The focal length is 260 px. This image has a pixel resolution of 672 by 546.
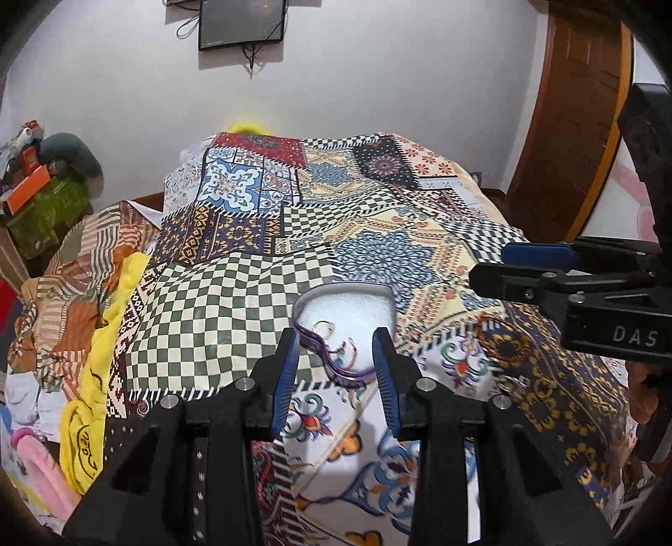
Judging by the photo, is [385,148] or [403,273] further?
[385,148]

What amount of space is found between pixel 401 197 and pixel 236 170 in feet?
1.086

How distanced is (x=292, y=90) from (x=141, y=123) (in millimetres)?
814

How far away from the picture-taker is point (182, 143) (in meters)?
1.054

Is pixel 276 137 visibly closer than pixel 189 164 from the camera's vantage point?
No

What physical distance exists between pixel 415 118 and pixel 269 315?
1.544 m

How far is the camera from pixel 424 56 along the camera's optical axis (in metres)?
1.032

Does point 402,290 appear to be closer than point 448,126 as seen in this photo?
Yes

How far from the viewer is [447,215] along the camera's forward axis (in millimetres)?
435

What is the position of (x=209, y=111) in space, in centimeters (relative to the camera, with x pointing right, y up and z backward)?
(-63.7, 79.5, -100.0)

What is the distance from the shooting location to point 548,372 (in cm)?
17.4

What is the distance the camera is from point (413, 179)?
62.6 centimetres

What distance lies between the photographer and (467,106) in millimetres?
1310

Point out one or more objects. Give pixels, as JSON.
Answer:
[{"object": "reddish bangle", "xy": [499, 338]}]

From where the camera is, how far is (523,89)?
122.4 cm

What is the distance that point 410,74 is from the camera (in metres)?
1.110

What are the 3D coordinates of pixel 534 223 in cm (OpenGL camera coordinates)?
(153.9, 37.1, -156.0)

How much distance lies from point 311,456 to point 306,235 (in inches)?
12.29
